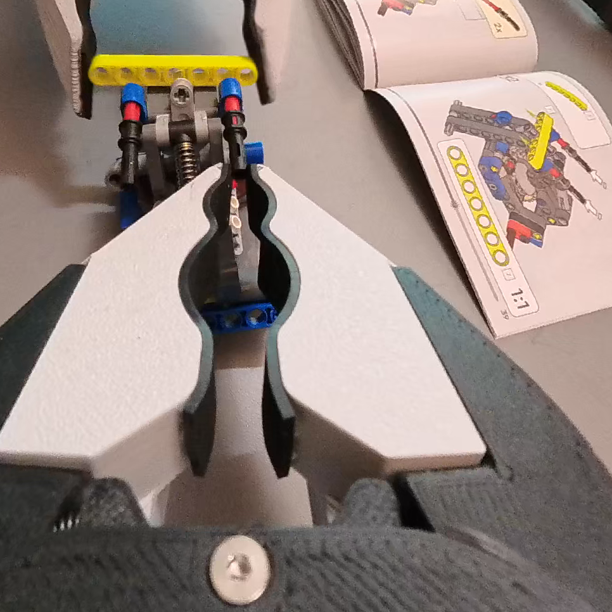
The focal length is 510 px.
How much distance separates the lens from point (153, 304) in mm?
84

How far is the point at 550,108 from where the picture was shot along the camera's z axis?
9.79 inches

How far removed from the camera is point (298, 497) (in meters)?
0.17

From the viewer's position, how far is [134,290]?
8.6 centimetres

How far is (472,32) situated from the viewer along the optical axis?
262 mm

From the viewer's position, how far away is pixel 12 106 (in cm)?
19.5

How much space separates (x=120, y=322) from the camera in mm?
80

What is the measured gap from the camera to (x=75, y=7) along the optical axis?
0.458 ft
